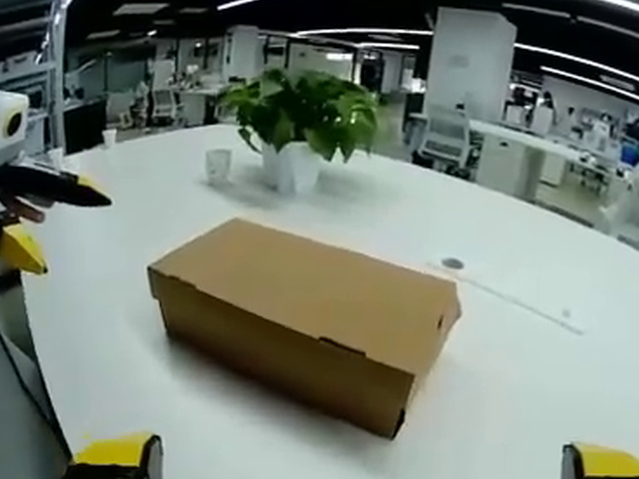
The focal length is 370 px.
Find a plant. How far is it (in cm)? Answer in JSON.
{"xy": [323, 110], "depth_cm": 74.7}
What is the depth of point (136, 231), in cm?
60.9
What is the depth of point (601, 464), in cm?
7.9
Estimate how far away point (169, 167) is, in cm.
99.9
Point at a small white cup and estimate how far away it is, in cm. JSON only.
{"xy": [219, 158], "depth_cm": 84.1}
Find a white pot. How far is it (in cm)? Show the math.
Position in the image: (292, 170)
Edges: (264, 168), (320, 168)
Span in pixels = 320 - 264 = 56 px
Actual span ≈ 13.5 cm
Depth = focal length · actual span / span in pixels = 370 · 13.5 / 56 = 89.2 cm
